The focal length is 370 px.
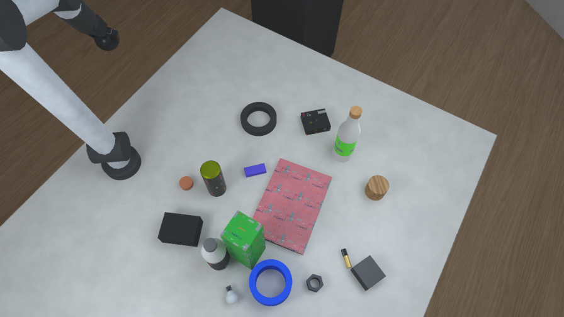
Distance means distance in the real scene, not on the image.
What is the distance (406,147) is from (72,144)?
1.907m

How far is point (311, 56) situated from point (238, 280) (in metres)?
0.798

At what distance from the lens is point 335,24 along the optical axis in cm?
221.5

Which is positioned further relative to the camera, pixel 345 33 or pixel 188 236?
pixel 345 33

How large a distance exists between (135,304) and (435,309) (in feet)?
4.716

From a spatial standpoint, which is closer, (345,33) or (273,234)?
(273,234)

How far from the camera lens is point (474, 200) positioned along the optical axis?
79.68 inches

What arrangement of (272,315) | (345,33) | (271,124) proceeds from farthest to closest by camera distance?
(345,33)
(271,124)
(272,315)

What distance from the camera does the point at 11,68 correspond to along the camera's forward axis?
0.618 meters

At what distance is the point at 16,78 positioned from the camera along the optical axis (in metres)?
0.646

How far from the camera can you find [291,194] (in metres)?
1.046

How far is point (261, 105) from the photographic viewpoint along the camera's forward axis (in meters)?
1.177

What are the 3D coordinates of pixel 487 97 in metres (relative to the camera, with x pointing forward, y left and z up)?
(2.351, -1.315, 0.389)

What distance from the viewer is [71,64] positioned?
2436mm

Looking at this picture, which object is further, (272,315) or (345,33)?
(345,33)

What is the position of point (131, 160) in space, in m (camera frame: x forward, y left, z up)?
(1.069, 0.437, -0.006)

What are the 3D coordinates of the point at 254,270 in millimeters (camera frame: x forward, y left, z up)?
(917, 68, -279)

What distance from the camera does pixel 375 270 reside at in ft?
3.072

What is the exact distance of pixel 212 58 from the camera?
129.7cm

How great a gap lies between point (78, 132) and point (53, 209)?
0.328 metres

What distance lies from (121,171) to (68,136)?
1.399 meters

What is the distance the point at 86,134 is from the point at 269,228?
509 millimetres

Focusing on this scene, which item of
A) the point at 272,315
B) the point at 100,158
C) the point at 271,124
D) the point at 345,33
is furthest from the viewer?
the point at 345,33
